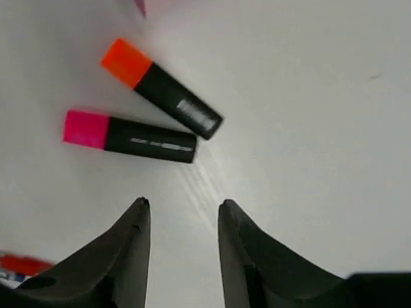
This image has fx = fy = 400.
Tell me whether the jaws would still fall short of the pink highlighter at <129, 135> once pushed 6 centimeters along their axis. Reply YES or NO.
YES
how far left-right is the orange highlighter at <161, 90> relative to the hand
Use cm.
Left: 1.9 centimeters
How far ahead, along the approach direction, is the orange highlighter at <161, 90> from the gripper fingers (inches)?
6.1 inches
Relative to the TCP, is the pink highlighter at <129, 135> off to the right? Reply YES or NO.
NO
